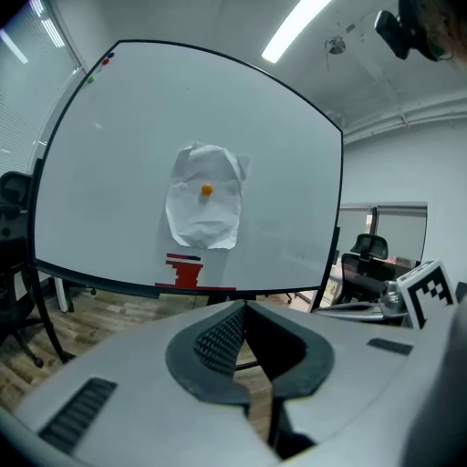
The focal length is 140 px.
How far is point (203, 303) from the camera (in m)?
1.633
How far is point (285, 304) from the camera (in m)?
2.048
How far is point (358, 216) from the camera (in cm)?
187.1
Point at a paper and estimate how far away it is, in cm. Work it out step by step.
Location: (202, 221)
Edges: (167, 190), (240, 202)
Size in pixels = √((240 − 167)² + (202 − 190)²) = 74 px
Physical size ≈ 20.7 cm
Distance = focal length × physical size / size in pixels = 140 × 20.7 / 74 = 39.2 cm
